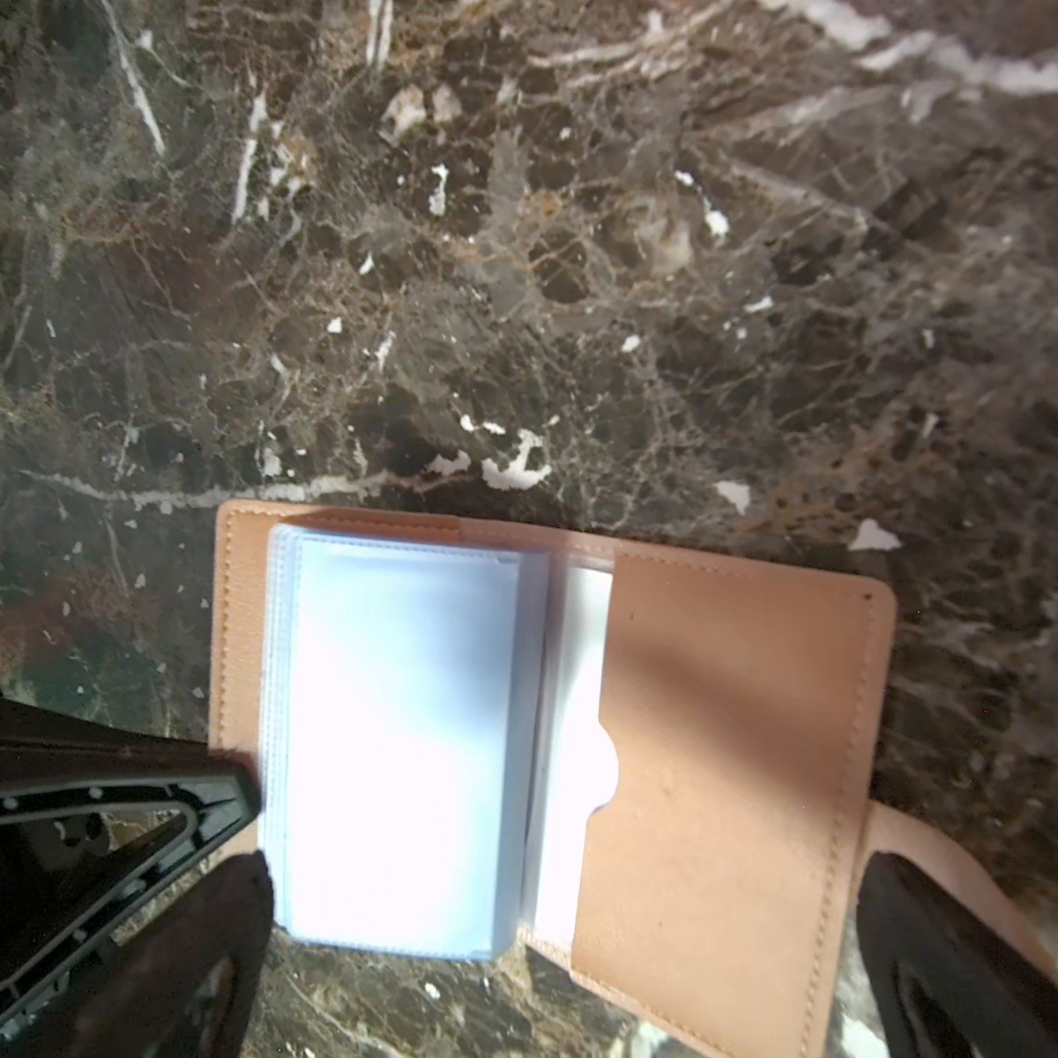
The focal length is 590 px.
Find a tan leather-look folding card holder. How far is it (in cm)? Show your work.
Pixel: (739, 828)
Endpoints: (597, 991), (667, 546)
Size in the image = sqrt((667 - 597)^2 + (991 - 546)^2) = 450 px
Physical size: about 10.4 cm
Distance = focal length * physical size / size in the image = 590 * 10.4 / 450 = 13.6 cm
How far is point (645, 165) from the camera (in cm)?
13.5
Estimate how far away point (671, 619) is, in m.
0.132
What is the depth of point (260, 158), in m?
0.198
